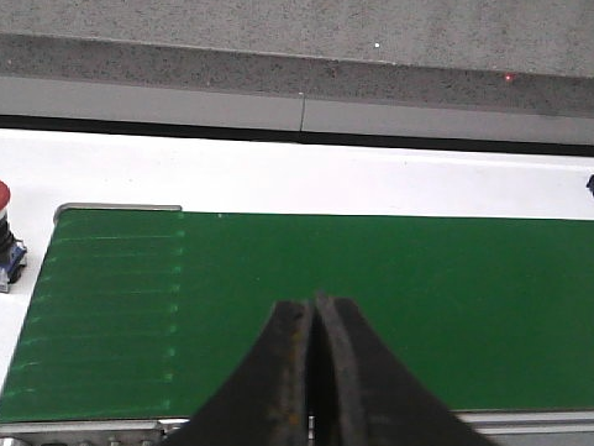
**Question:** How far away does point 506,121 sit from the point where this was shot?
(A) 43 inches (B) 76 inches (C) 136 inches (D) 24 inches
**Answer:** (D) 24 inches

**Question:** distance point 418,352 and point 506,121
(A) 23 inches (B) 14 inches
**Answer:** (B) 14 inches

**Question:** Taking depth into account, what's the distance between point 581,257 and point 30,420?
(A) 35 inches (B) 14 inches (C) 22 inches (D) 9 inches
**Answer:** (B) 14 inches

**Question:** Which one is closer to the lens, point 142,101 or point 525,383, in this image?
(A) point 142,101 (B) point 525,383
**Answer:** (B) point 525,383

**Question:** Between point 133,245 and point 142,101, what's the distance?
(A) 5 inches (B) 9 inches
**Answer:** (B) 9 inches

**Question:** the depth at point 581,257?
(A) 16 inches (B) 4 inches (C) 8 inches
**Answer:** (A) 16 inches

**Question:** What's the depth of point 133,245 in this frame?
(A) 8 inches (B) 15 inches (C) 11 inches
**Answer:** (B) 15 inches

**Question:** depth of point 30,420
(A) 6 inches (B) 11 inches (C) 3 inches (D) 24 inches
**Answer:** (B) 11 inches

